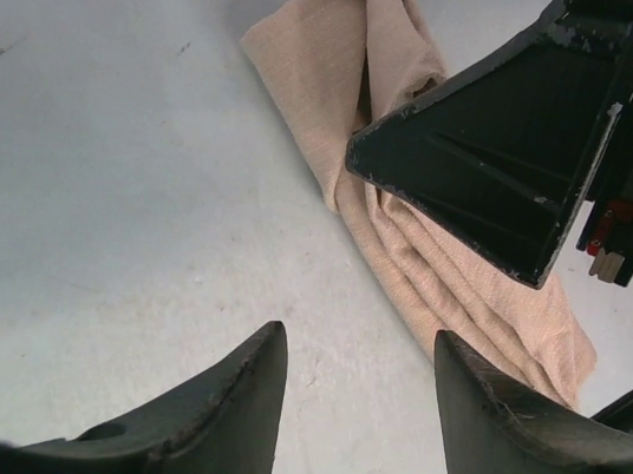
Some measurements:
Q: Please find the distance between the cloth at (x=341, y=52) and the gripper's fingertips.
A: 0.128 meters from the fingertips.
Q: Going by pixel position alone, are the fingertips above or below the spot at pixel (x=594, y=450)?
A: The fingertips appear above the spot at pixel (x=594, y=450) in the shot.
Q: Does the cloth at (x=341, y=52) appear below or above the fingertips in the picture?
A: In the picture, the cloth at (x=341, y=52) is above the fingertips.
